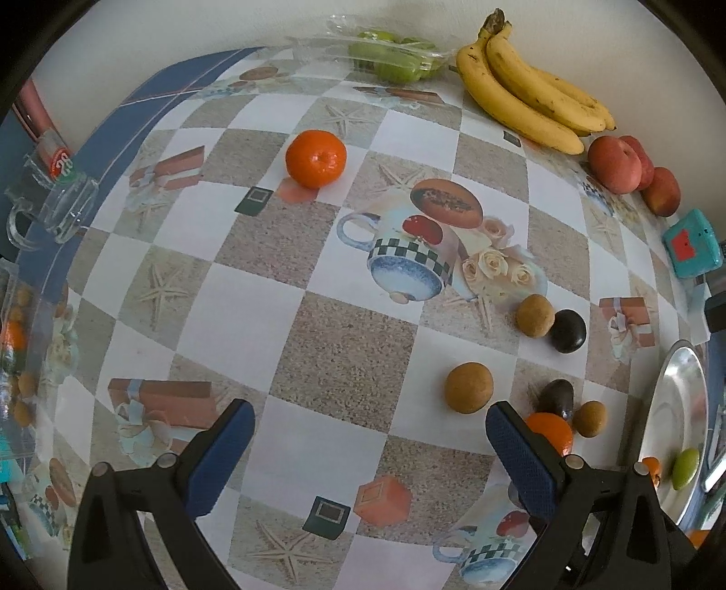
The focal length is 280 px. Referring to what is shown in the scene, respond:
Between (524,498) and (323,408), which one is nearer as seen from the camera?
(524,498)

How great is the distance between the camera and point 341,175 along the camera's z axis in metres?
0.181

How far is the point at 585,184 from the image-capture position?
0.206 m

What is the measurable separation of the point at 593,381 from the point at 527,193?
0.522 feet

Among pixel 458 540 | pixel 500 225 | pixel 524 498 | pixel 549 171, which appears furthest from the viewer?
pixel 549 171

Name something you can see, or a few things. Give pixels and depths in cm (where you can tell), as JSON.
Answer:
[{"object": "glass mug", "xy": [54, 204]}, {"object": "lone orange", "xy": [316, 157], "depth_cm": 14.9}]

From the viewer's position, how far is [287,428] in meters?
0.136

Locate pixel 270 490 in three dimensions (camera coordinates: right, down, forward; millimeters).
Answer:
(-53, 93, 125)

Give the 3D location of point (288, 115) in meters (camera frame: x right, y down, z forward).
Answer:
(-0.070, -0.182, 0.192)

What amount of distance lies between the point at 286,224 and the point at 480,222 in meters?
0.133

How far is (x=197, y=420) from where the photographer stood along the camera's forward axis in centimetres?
13.2

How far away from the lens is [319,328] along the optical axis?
15.2 centimetres

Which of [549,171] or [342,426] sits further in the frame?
[549,171]

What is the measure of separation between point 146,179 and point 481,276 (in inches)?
11.72

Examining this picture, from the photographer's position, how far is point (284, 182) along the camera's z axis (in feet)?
0.580

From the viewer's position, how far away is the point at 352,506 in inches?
4.97

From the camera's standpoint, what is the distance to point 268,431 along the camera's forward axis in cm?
13.5

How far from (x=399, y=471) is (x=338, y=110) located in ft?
0.915
